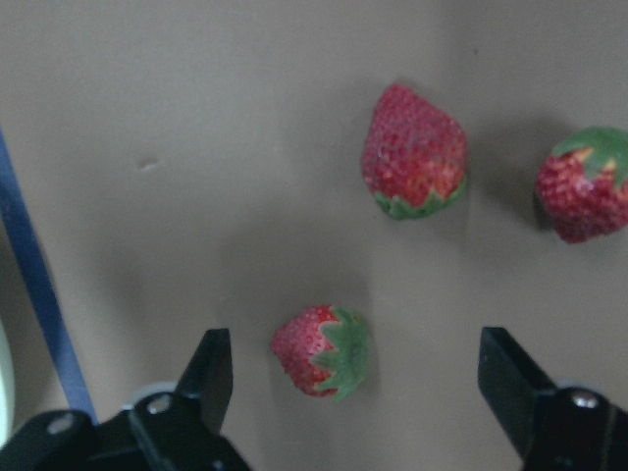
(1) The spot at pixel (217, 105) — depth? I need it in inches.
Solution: around 5.7 in
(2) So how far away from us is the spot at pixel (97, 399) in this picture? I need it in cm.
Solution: around 18.6 cm
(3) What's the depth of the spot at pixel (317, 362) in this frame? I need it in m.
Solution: around 0.152 m
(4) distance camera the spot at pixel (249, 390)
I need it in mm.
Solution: around 187 mm
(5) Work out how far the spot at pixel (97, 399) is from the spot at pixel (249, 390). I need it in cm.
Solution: around 6.2 cm
